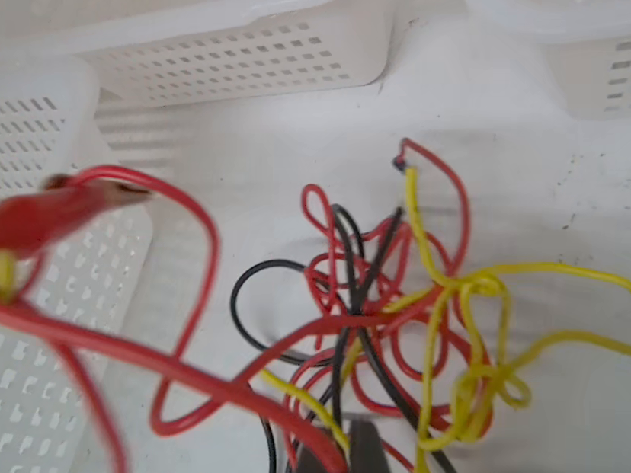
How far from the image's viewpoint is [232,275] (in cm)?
29.3

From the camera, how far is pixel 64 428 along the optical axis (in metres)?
0.265

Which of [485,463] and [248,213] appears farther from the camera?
[248,213]

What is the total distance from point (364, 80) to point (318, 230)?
3.51 inches

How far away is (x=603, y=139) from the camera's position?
0.238 metres

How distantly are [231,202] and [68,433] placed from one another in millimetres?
136

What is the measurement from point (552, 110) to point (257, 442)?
21.0 centimetres

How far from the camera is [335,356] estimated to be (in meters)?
0.235

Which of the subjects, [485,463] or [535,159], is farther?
[535,159]

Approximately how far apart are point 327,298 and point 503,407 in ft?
0.290

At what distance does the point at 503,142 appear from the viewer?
258 millimetres

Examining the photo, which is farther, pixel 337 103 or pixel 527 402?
pixel 337 103

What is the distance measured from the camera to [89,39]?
0.259m

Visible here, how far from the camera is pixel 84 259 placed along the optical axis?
10.19 inches

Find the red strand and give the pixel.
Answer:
(145,359)

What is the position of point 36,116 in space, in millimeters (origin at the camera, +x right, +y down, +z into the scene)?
(-152, -63, 283)

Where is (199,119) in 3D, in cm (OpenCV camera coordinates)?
(-8.0, -7.9, 35.7)

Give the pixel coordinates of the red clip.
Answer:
[43, 225]

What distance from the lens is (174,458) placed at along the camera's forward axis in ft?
0.868
